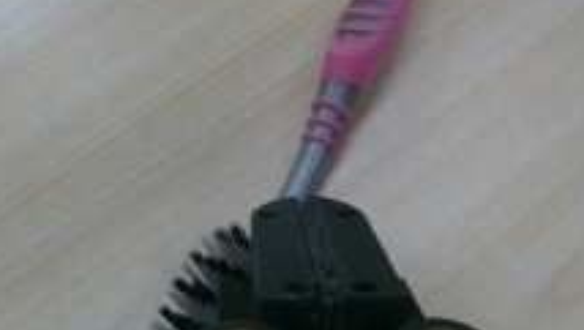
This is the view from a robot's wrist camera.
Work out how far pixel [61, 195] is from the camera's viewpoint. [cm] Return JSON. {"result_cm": 13.3}
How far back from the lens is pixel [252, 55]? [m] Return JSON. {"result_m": 0.144}
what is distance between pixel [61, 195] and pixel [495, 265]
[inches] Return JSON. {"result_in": 3.7}
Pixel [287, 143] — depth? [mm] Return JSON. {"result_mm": 133}
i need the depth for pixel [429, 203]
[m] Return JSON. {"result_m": 0.123}
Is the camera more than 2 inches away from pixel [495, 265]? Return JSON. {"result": true}
